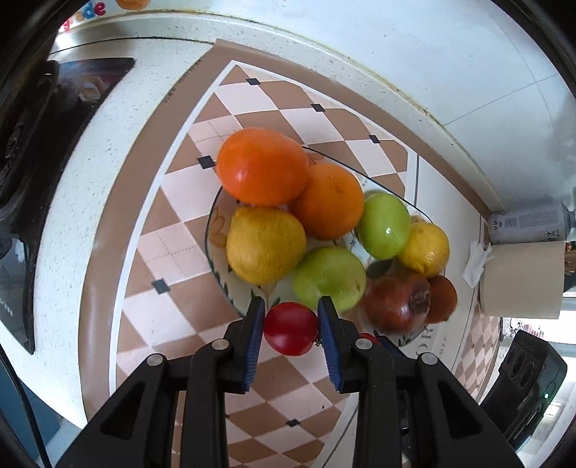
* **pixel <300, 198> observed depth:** 16 cm
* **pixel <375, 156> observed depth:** 25 cm
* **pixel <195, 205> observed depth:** 18 cm
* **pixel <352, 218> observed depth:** 17 cm
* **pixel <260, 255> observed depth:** 14 cm
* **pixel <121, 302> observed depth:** 15 cm
